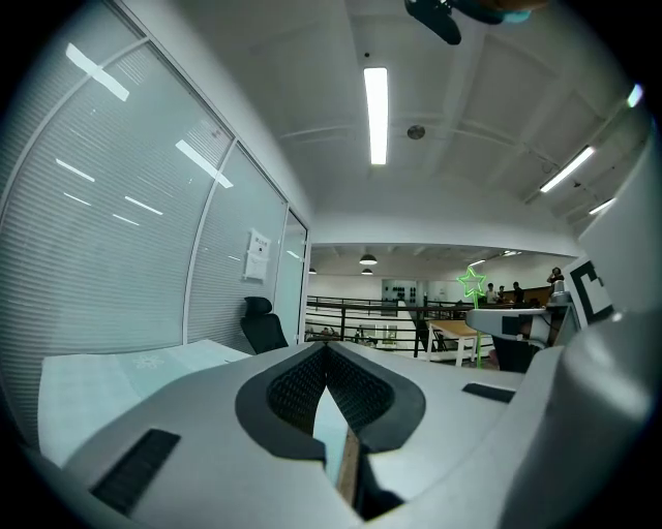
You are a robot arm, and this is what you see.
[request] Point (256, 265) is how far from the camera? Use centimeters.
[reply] approx. 148.9 centimeters
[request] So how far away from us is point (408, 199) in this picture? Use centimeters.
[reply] approx. 289.9 centimeters
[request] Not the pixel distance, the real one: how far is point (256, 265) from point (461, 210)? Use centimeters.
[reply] approx. 389.4 centimeters
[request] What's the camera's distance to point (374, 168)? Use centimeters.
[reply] approx. 290.8 centimeters
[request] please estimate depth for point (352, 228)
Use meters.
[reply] approx. 3.010 meters
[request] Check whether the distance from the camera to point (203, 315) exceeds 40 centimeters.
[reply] yes
